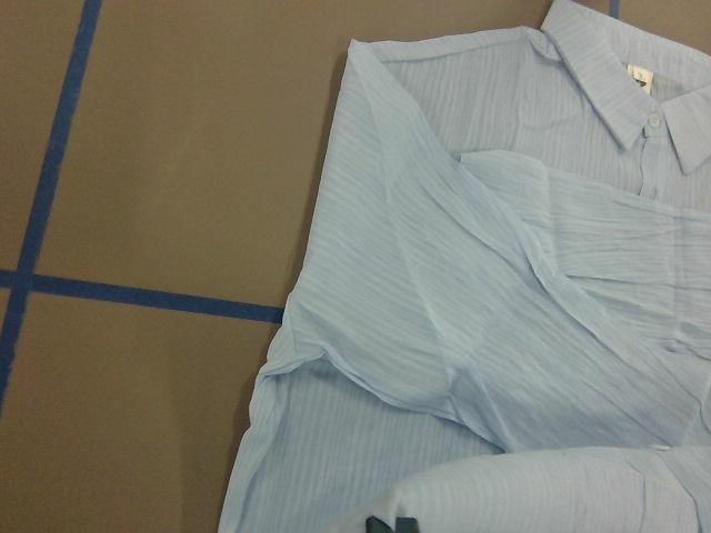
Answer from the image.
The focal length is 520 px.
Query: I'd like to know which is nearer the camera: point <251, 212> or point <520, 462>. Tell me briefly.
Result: Point <520, 462> sits closer.
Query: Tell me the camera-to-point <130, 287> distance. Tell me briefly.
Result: The camera is 30.3 cm from point <130, 287>.
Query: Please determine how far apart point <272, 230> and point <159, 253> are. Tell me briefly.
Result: Somewhere around 7.0 cm.
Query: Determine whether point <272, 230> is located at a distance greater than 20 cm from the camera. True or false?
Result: True
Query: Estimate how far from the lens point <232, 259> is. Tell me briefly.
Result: Looks like 32.2 cm.
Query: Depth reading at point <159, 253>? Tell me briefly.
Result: That's 31.0 cm.
